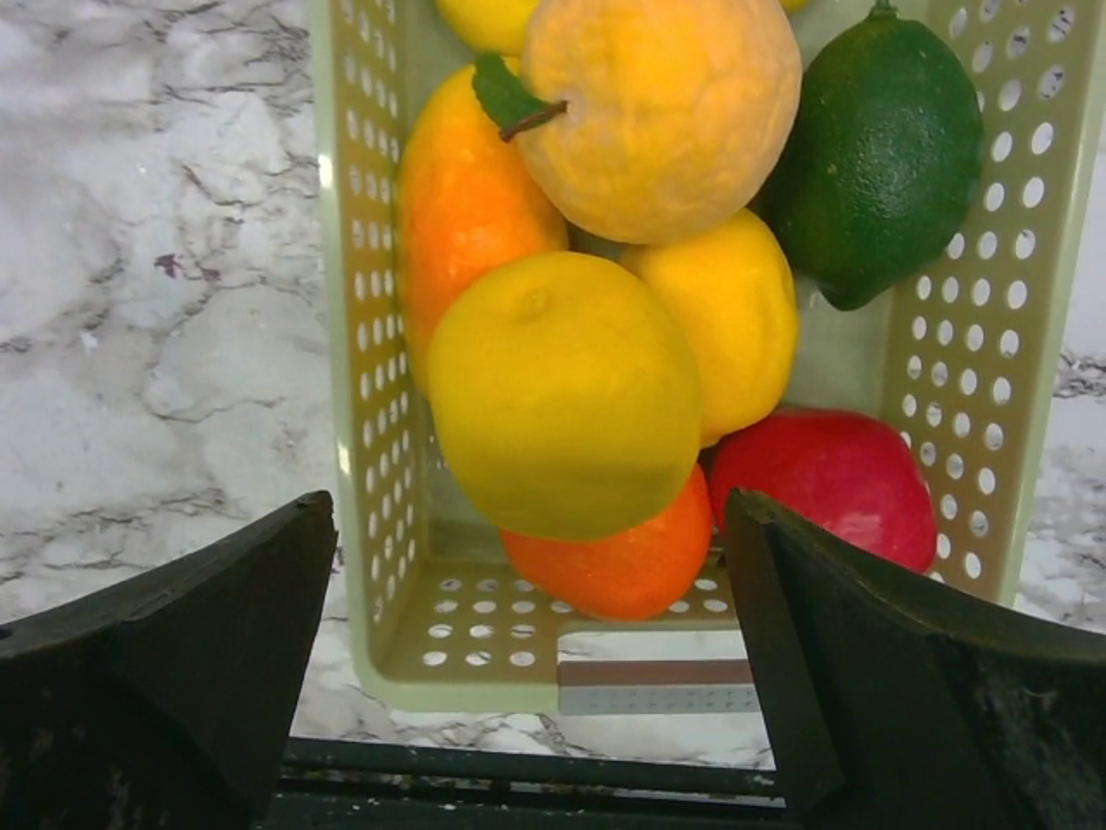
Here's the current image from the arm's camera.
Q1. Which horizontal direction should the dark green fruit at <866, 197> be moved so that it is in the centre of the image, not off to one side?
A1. Left.

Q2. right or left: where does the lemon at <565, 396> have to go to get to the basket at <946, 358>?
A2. Right.

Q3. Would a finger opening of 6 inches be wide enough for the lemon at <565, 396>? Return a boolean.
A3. True

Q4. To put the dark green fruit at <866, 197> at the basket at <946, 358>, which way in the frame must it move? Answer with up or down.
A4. Down.

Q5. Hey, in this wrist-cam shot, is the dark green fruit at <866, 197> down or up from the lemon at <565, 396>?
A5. Up.

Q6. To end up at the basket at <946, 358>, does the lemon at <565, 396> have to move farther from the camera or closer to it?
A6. Farther.

